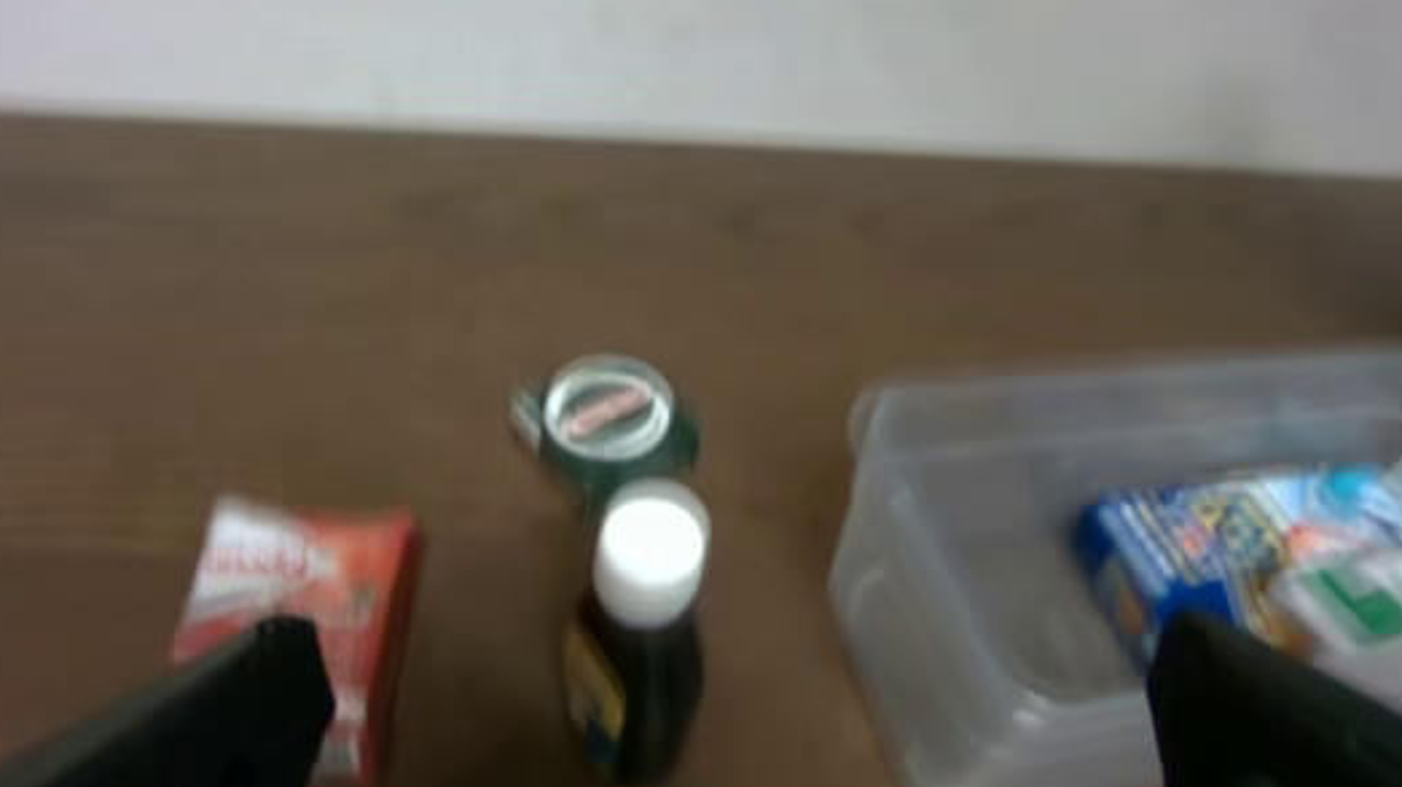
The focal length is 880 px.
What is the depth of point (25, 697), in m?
0.291
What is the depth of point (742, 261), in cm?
54.8
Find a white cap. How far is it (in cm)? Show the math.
Position in the image: (648, 560)
Edges: (597, 545), (703, 563)
Apparent size = sqrt((703 - 597)**2 + (563 - 545)**2) = 108 px
Real size ~ 2.9 cm
Depth = focal length * real size / apparent size = 880 * 2.9 / 108 = 23.6 cm
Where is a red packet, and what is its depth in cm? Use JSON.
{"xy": [326, 570], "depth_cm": 30.4}
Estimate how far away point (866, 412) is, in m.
0.319
